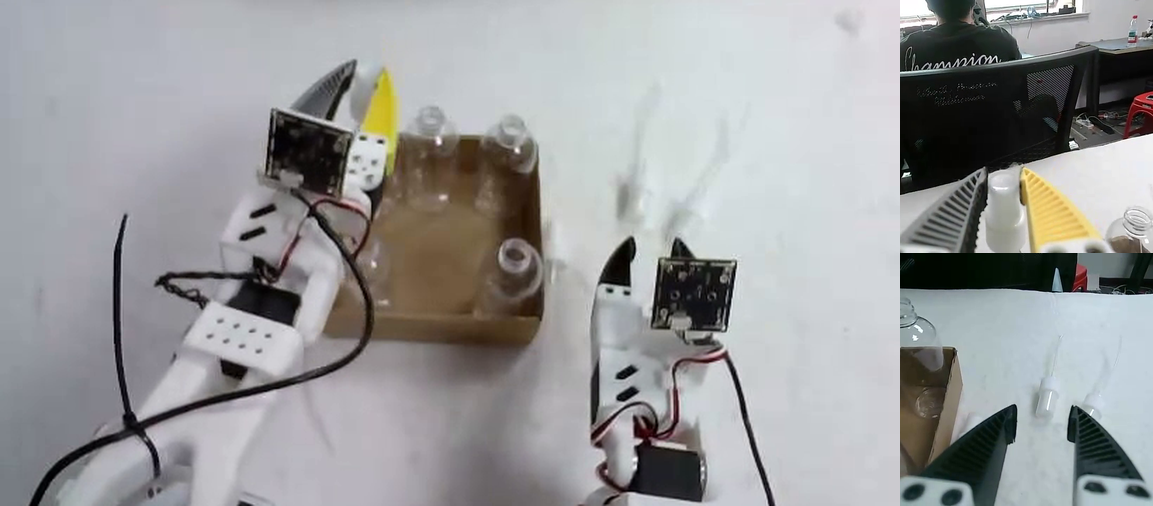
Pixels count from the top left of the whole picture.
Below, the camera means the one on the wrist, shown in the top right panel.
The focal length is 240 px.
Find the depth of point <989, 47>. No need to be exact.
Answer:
Approx. 0.73 metres.
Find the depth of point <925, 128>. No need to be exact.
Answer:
Approx. 0.46 metres.
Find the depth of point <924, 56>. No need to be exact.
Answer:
Approx. 0.68 metres.
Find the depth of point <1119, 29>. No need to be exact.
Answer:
Approx. 2.22 metres.
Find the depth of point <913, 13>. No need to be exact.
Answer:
Approx. 1.80 metres.
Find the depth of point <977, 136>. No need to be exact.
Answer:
Approx. 0.50 metres.
